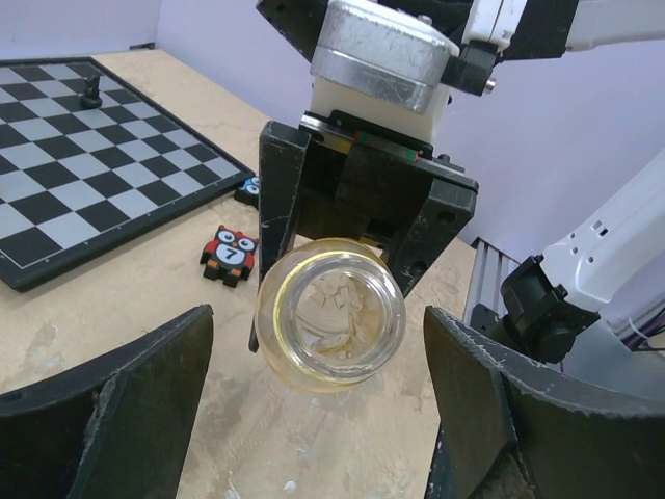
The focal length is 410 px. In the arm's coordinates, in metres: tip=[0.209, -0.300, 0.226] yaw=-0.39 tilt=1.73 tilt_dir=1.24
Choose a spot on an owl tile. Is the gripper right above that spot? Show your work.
Owl tile: pixel (231, 255)
Going straight down, the gripper lands: below the image
Error right in the image: about -0.035 m
Error up in the image: about 0.235 m
Image right, in the arm's axes = (cos(yaw), sin(yaw)) = (cos(-0.39), sin(-0.39)) = (0.925, -0.380)
Image up, in the arm's axes = (-sin(yaw), cos(yaw)) = (0.380, 0.925)
Move = error right * image right + error up * image up = -0.035 * (0.925, -0.380) + 0.235 * (0.380, 0.925) = (0.057, 0.231) m
Target = tip + move = (0.209, -0.300) + (0.057, 0.231) = (0.266, -0.069) m
Distance to move = sqrt(0.057^2 + 0.231^2) = 0.238 m
Lined up (within 0.02 m)? 0.238 >= 0.02, so no
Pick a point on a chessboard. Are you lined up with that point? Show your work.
Chessboard: pixel (94, 177)
Going straight down, the gripper lands: below the image
Error right in the image: about -0.194 m
Error up in the image: about 0.282 m
Image right, in the arm's axes = (cos(yaw), sin(yaw)) = (cos(-0.39), sin(-0.39)) = (0.925, -0.380)
Image up, in the arm's axes = (-sin(yaw), cos(yaw)) = (0.380, 0.925)
Move = error right * image right + error up * image up = -0.194 * (0.925, -0.380) + 0.282 * (0.380, 0.925) = (-0.072, 0.335) m
Target = tip + move = (0.209, -0.300) + (-0.072, 0.335) = (0.137, 0.035) m
Distance to move = sqrt((-0.072)^2 + 0.335^2) = 0.343 m
Lined up (within 0.02 m)? 0.343 >= 0.02, so no
